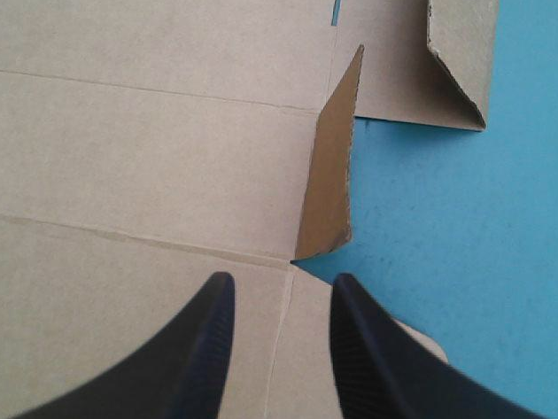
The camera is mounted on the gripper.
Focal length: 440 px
true distance the point at <126, 29> to the point at <487, 225>	280 mm.
depth of the point at <487, 225>	272 mm.
the point at <476, 193> camera depth	275 mm.
3D dist the point at <95, 251> to the point at <552, 15>	340 mm.
camera range to the point at <552, 15>	286 mm.
3D distance between the point at <476, 193> and the point at <538, 354>	98 mm.
the point at <178, 247> camera depth	289 mm.
deeper object, the point at <126, 29> vs the point at <538, 354>	The point at <126, 29>.
